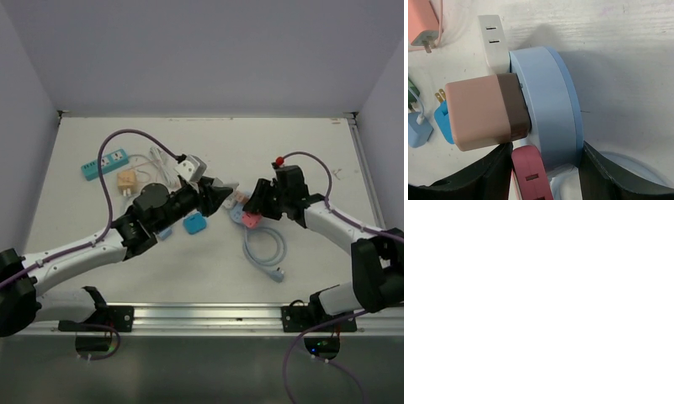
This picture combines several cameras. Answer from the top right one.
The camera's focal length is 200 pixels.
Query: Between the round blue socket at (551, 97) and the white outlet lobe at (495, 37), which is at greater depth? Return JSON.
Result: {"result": "white outlet lobe"}
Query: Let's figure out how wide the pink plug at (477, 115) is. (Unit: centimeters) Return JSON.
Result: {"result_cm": 4.5}
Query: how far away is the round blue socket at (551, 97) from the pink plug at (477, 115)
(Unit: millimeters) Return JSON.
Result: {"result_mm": 45}
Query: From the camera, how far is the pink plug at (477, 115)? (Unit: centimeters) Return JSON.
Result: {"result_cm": 12.0}
